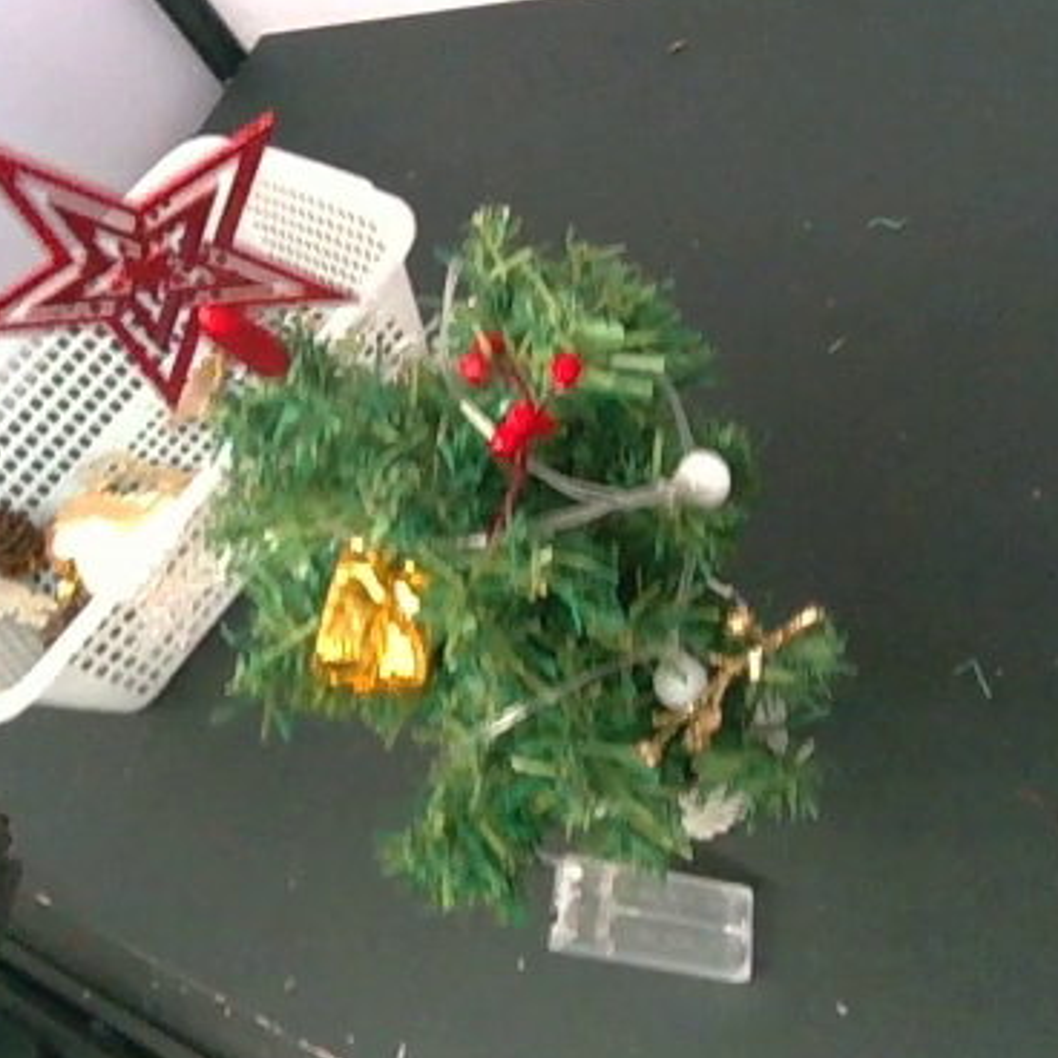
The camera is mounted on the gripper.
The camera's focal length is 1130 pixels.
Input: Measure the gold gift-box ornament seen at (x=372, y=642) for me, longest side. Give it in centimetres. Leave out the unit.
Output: 3.9
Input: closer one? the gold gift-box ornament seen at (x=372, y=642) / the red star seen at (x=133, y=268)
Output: red star
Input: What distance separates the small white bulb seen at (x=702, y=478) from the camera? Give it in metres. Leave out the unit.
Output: 0.305
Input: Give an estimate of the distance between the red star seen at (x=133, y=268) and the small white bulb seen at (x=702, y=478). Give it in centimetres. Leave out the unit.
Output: 15.7
